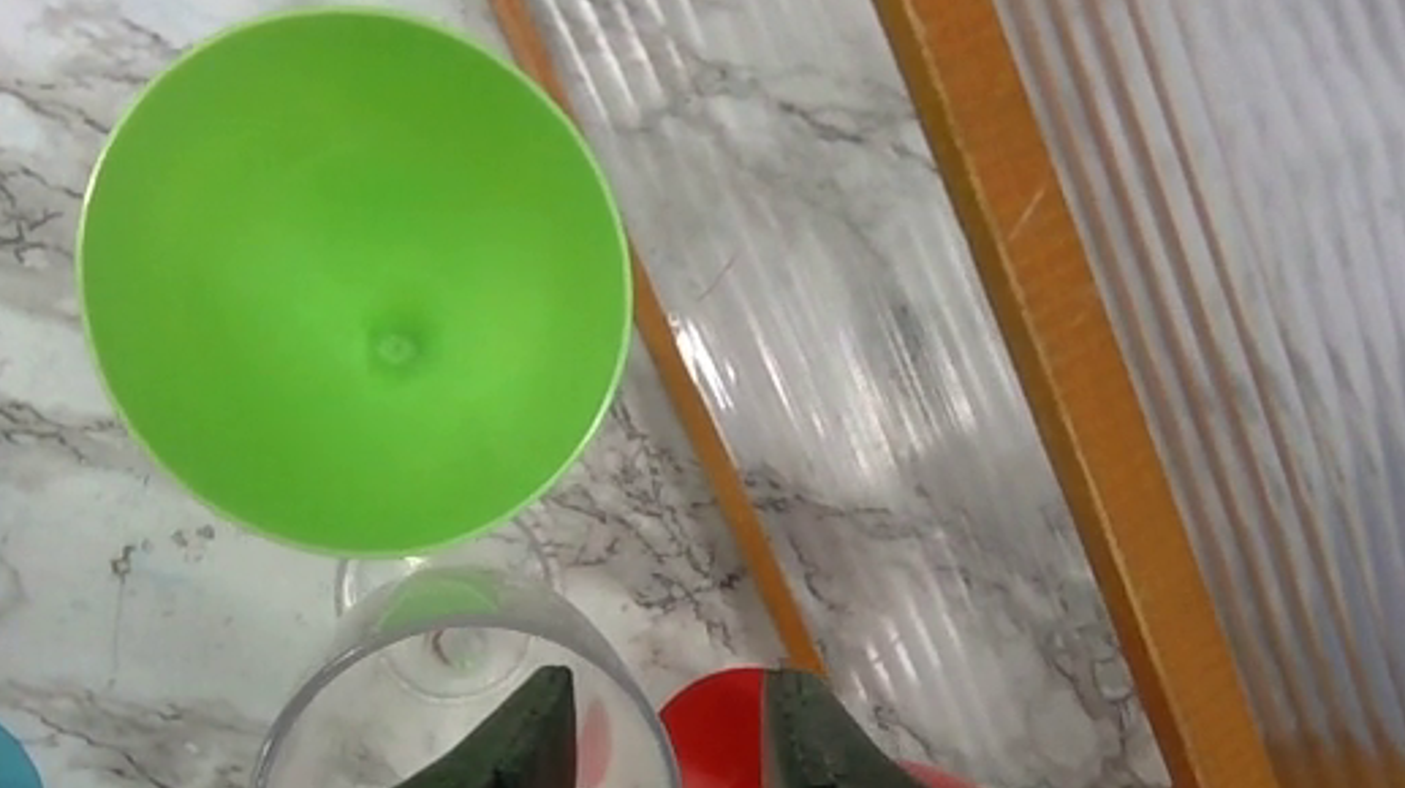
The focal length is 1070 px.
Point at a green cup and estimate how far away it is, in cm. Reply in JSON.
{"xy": [354, 262], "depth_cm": 23.8}
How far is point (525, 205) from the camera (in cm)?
19.9
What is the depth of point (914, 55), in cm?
19.3
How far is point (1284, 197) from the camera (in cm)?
39.5
